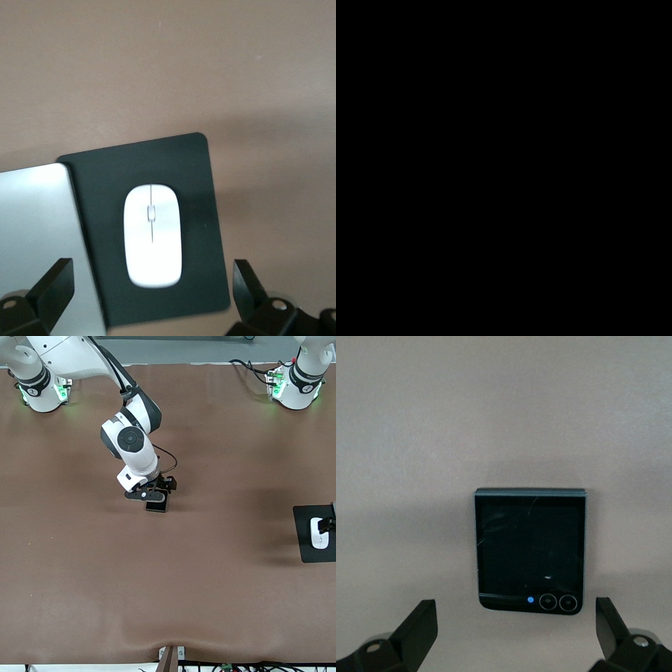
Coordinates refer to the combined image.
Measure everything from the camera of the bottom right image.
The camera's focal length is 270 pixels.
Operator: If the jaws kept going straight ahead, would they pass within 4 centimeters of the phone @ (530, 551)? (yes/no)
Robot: Yes.
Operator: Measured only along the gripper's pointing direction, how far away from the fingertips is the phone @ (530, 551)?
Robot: Approx. 1.3 centimeters.
